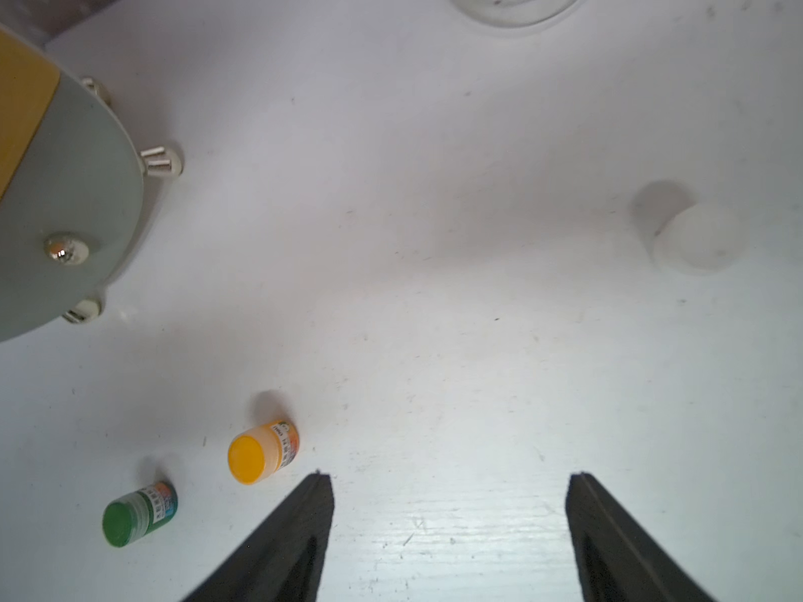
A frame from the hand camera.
Q: What translation of the gripper, in its own frame, lands the fingertips on the green can?
A: 240 mm left, then 169 mm down, then 100 mm forward
